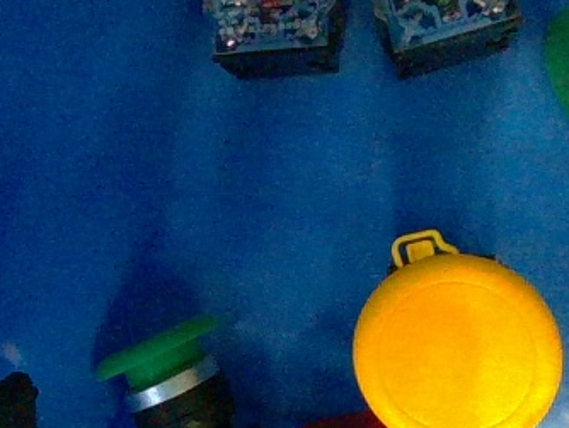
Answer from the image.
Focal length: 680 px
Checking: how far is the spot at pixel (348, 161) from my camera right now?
209 mm
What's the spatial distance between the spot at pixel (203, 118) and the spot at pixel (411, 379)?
116 mm
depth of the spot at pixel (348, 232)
206 mm
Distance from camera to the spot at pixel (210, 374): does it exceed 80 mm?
yes
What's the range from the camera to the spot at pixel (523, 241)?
197 mm
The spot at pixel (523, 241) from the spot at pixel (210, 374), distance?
98 mm
